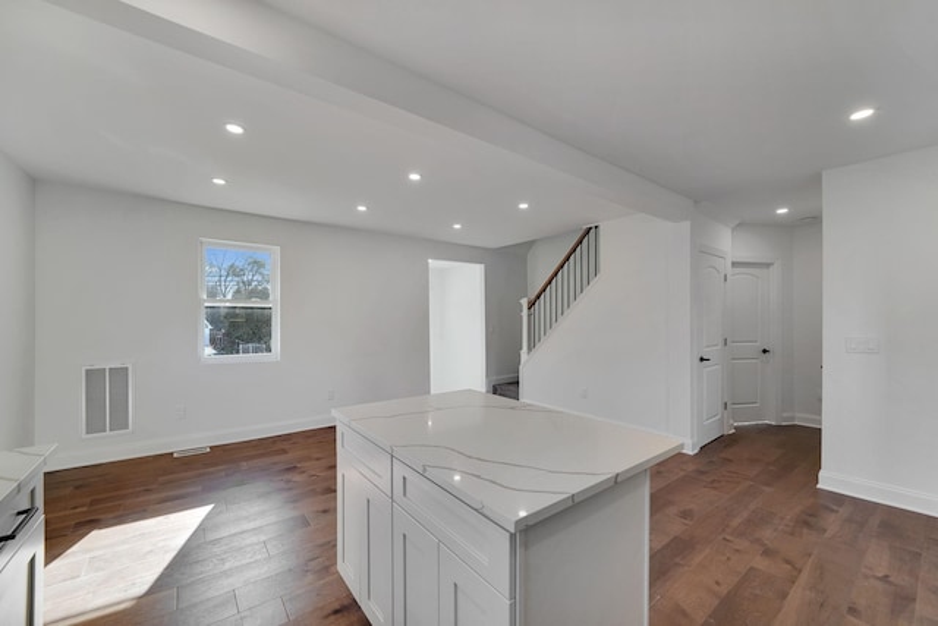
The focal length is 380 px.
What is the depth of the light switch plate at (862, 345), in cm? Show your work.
Edges: (845, 345), (879, 345)
True size ~ 25.1 cm
Size in the image = 879 - 845 = 34 px
Distance from the camera = focal length * true size / size in the image = 380 * 25.1 / 34 = 280.5 cm
